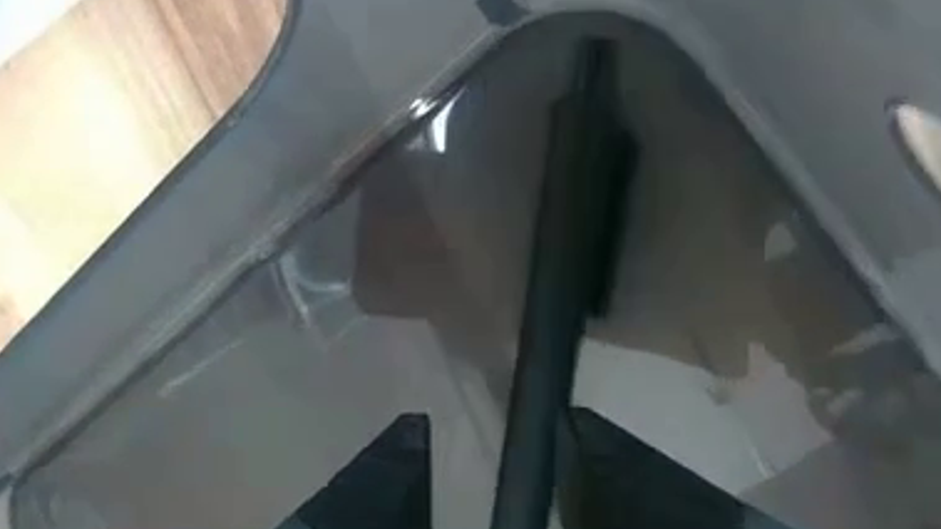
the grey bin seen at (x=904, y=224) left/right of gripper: Right.
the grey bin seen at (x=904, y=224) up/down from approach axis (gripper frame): 1.0 in up.
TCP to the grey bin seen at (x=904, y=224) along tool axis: 0.9 in.
